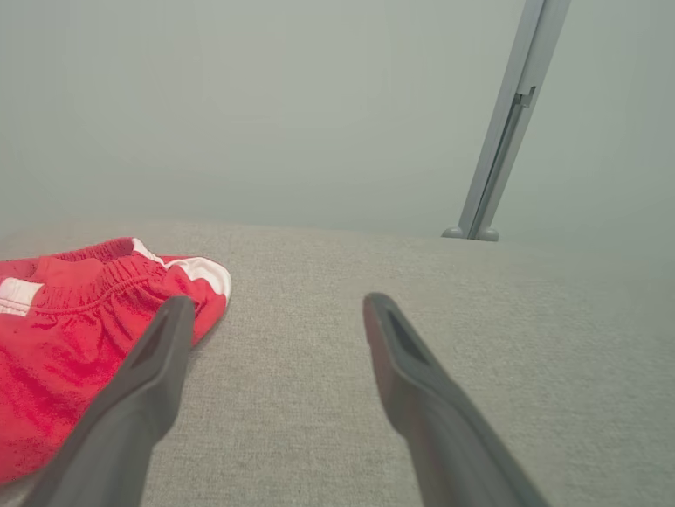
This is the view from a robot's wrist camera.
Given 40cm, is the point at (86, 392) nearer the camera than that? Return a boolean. True
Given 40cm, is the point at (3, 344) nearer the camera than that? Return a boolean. True
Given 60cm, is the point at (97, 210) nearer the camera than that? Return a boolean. False
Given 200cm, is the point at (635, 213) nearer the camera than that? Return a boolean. True
